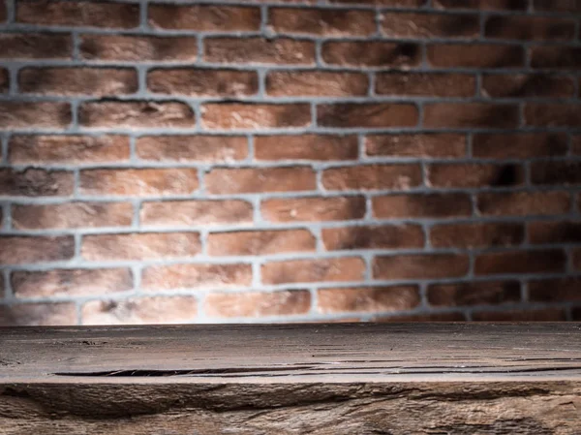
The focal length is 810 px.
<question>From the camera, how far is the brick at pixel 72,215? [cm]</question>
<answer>Depth: 142 centimetres.</answer>
